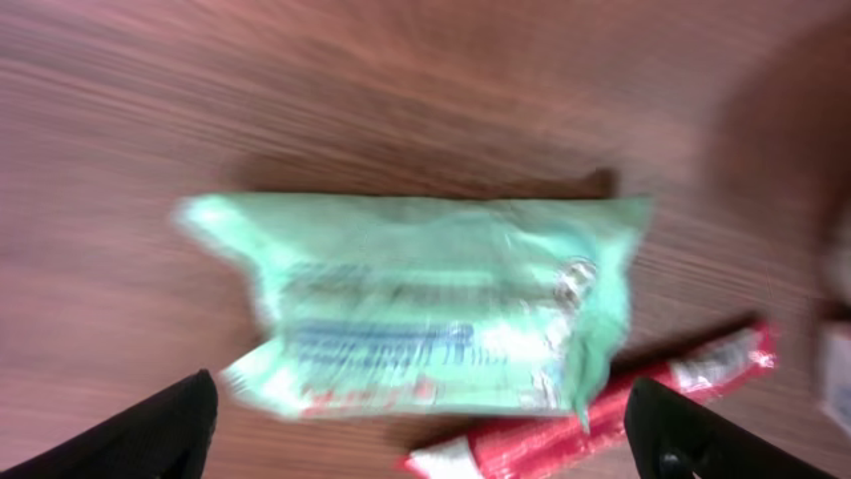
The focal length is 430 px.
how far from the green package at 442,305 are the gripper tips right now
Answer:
4.3 cm.
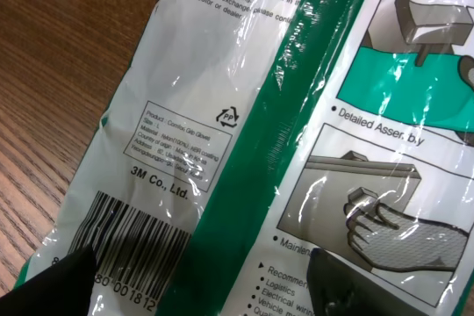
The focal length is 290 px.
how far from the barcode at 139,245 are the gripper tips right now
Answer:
2.4 cm.
